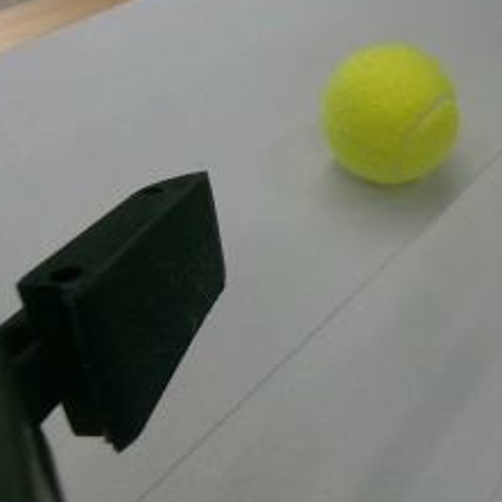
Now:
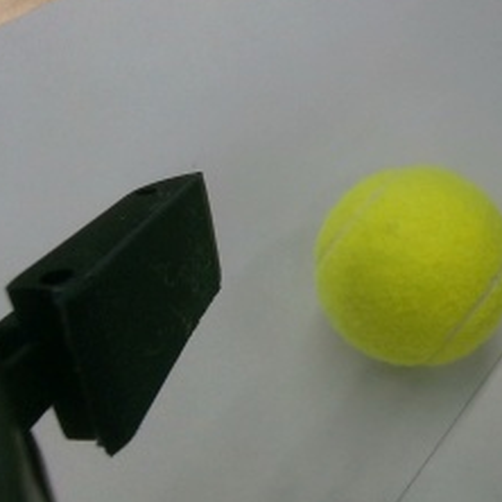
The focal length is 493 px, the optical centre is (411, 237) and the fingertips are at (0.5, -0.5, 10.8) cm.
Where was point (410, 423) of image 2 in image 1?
[388, 226]
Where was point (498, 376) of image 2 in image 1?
[454, 207]
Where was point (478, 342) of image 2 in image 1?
[434, 160]
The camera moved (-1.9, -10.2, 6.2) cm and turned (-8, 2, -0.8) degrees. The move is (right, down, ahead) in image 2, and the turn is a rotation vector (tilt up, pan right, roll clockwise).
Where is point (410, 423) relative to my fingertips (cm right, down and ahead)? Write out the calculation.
In image 1: (388, 226)
Lens distortion: small
Without the rotation = (388, 226) rotated by (8, -2, 0.8) degrees = (371, 156)
Parallax in y = 156 − 423 = -267 px
Pixels from centre = 156 − 237 = -81 px
Depth = (focal length × move down − pixels from centre × move ahead) / parallax = (493 × (-10.2) − (-81) × 6.2) / (-267) = (-5028.6 − (-502.2)) / (-267) = -4526.4 / (-267) = 17.0 cm
Right of the camera = (x − centre x) × depth / focal length = (410 − 411) × 17.0 / 493 = 0.0 cm
Down from the camera = (y − centre y) × depth / focal length = (423 − 237) × 17.0 / 493 = 6.4 cm
Offset = (right, down, depth) − fingertips = (0.0, 6.4, 17.0) − (0.5, -0.5, 10.8) = (-0.5, 6.9, 6.2) cm
Between the fingers? no
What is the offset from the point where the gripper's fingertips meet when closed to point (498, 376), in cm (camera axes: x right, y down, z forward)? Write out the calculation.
In image 1: (454, 207)
Lens distortion: small
Without the rotation = (454, 207) rotated by (8, -2, 0.8) degrees = (438, 138)
Parallax in y = 138 − 376 = -238 px
Pixels from centre = 138 − 237 = -99 px
Depth = (focal length × move down − pixels from centre × move ahead) / parallax = (493 × (-10.2) − (-99) × 6.2) / (-238) = (-5028.6 − (-613.8)) / (-238) = -4414.8 / (-238) = 18.5 cm
Right of the camera = (x − centre x) × depth / focal length = (498 − 411) × 18.5 / 493 = 3.3 cm
Down from the camera = (y − centre y) × depth / focal length = (376 − 237) × 18.5 / 493 = 5.2 cm
Offset = (right, down, depth) − fingertips = (3.3, 5.2, 18.5) − (0.5, -0.5, 10.8) = (2.8, 5.7, 7.7) cm
Between the fingers? no
